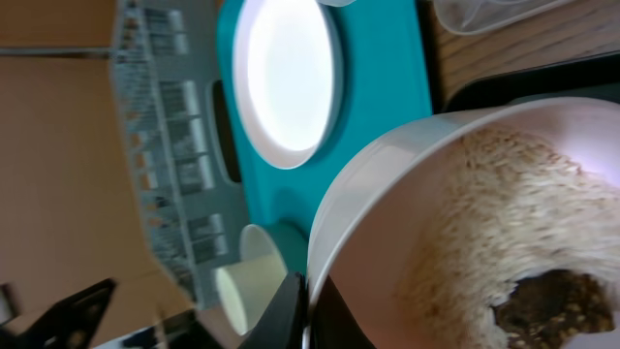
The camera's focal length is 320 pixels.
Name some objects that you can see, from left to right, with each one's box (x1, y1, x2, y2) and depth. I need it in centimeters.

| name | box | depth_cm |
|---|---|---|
| teal tray | [217, 0, 432, 235] | 23.2 |
| white plate | [233, 0, 342, 169] | 32.0 |
| black tray | [442, 51, 620, 112] | 13.6 |

